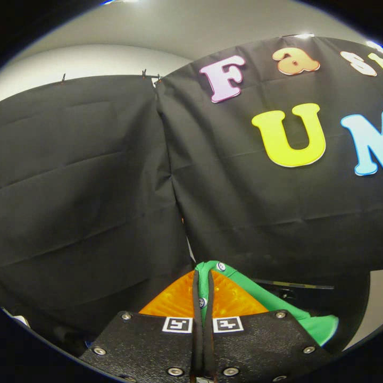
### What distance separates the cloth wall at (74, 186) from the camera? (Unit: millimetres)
Somewhere near 652 millimetres.

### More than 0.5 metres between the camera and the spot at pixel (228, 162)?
yes

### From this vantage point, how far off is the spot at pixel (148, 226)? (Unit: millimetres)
Around 827 millimetres.

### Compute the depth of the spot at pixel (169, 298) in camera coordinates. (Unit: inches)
Its depth is about 3.5 inches.

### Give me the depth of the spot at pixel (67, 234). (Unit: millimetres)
Maybe 610 millimetres.

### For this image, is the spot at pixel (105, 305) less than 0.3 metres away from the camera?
no

